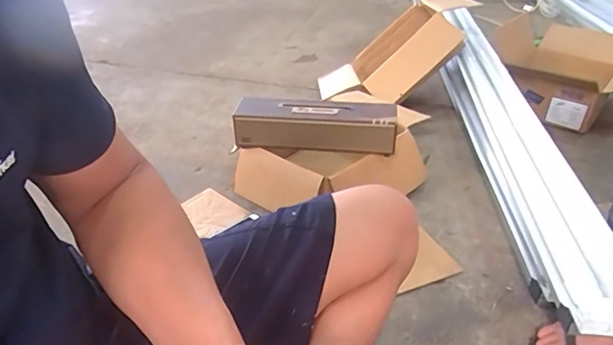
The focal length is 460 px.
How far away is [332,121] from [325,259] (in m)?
0.620

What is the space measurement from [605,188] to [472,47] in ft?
2.178

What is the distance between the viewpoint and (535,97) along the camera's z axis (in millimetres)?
1485

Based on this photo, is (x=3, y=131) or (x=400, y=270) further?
(x=400, y=270)

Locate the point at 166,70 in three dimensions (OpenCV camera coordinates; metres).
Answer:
(-0.653, -0.475, 2.145)

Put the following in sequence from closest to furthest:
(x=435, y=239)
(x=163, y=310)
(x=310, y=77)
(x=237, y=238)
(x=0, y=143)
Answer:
1. (x=0, y=143)
2. (x=163, y=310)
3. (x=237, y=238)
4. (x=435, y=239)
5. (x=310, y=77)

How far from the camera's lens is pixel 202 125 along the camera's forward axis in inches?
62.20

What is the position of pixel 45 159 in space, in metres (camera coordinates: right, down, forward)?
(-0.193, -0.010, 0.341)

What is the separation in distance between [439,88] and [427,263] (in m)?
0.904

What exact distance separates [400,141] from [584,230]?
48.9cm

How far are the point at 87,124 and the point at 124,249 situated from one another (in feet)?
0.357

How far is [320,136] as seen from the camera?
1.085 meters

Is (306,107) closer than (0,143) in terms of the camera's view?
No

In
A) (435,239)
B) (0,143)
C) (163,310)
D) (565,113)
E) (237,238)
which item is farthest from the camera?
(565,113)

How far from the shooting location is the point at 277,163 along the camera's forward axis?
110.7 cm

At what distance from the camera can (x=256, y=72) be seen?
6.775 feet

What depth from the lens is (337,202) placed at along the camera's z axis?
56.0cm

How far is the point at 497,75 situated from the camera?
135.3 centimetres

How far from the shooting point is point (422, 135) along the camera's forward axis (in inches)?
56.76

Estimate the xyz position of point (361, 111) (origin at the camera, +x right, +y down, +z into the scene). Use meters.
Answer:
(0.131, -0.145, 1.094)

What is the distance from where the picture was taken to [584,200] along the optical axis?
80.1 centimetres

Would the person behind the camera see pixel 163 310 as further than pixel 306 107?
No

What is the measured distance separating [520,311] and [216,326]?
28.77 inches
